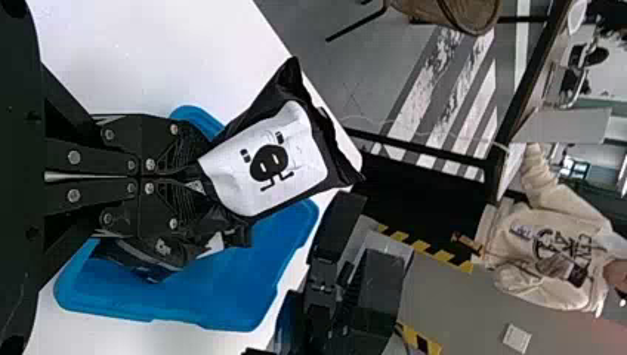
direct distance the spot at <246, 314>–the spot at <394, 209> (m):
1.33
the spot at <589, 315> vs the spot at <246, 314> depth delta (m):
1.30
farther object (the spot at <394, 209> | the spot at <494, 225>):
spot at <394, 209>
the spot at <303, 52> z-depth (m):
1.57
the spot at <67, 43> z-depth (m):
0.31
